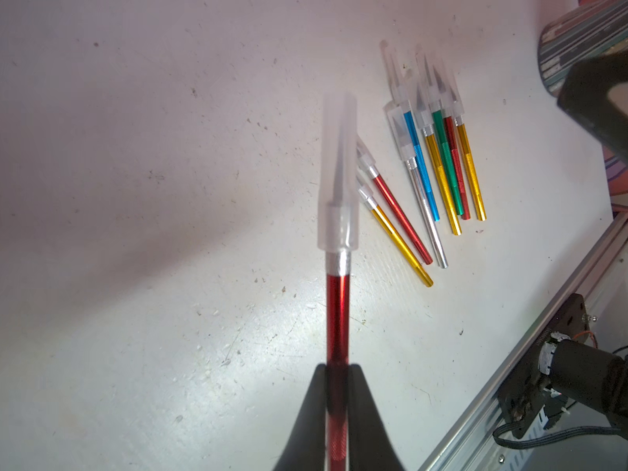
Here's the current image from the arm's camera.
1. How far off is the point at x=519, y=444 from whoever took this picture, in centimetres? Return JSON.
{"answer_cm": 27.4}
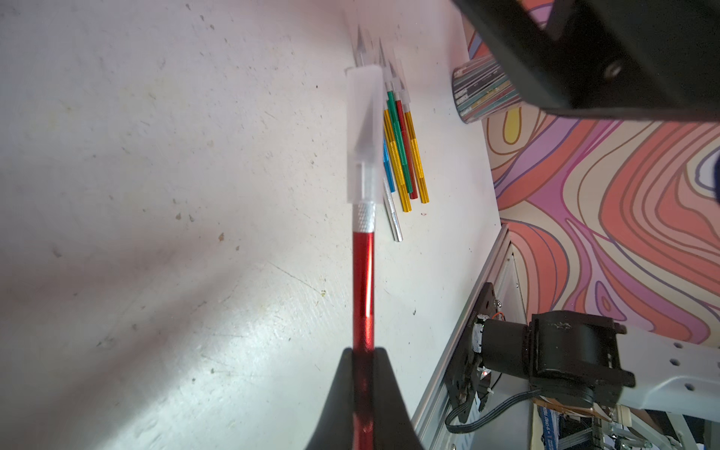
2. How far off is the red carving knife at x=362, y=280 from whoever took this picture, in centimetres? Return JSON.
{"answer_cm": 7.7}
